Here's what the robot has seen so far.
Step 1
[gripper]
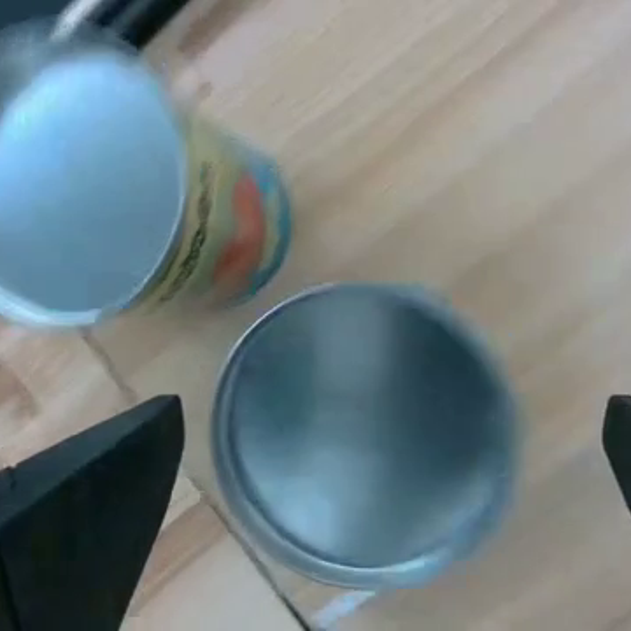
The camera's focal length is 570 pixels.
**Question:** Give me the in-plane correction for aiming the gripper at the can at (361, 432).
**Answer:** left by 0.006 metres; down by 0.013 metres

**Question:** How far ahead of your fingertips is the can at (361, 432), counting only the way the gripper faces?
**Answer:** around 0.017 metres

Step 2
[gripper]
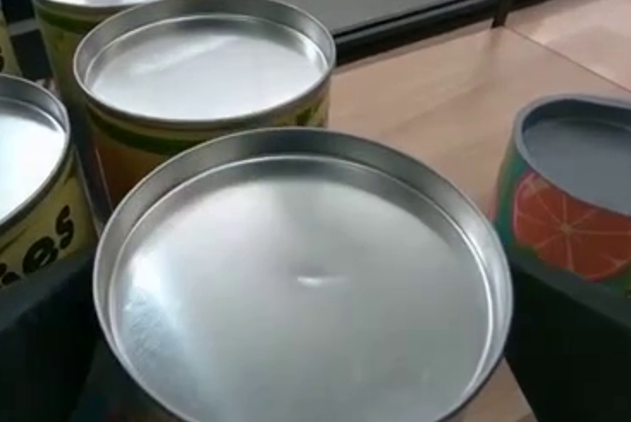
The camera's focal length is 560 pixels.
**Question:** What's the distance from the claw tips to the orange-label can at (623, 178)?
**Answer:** around 0.130 metres

